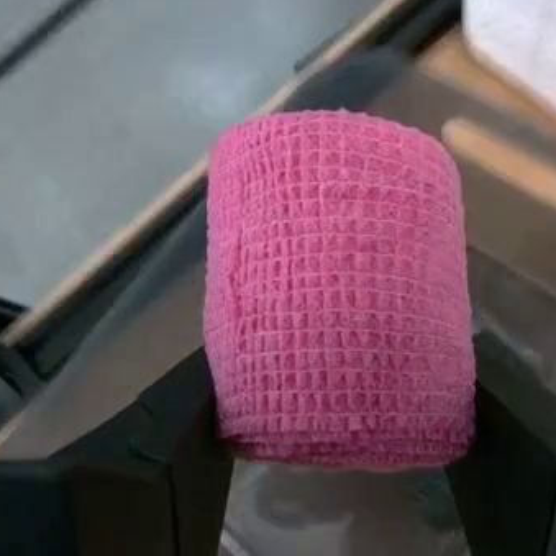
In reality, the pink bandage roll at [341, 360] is 4.3 cm wide.
